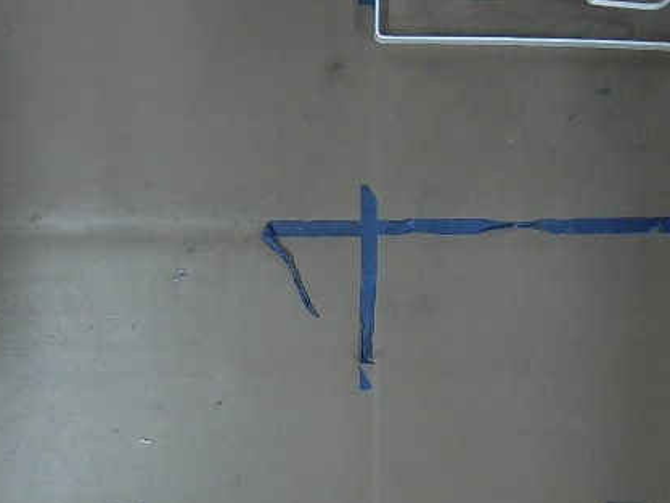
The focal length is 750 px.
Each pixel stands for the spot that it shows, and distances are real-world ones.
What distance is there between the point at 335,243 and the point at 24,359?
0.21m

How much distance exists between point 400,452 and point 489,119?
0.700 feet

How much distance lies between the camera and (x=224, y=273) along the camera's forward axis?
1.511ft

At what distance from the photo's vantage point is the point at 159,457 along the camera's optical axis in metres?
0.47

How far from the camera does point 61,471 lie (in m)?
0.47

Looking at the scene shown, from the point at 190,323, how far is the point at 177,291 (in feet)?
0.07

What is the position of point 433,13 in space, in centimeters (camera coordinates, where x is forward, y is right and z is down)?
(45.1, 5.9, -14.3)

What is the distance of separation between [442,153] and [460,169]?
0.01 meters

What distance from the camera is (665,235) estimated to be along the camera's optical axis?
0.46 metres

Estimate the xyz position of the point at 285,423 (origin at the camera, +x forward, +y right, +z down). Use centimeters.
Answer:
(46.8, -3.1, 10.8)

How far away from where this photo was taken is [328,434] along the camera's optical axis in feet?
1.54

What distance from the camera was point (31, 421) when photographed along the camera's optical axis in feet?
1.52

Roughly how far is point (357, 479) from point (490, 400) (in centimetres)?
9.7

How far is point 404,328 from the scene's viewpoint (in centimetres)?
46.5

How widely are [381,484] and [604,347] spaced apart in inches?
6.44

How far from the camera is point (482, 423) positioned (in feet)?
1.54

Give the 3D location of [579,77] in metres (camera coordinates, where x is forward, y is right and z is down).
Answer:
(0.456, 0.147, -0.105)

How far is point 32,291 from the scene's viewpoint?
459 mm
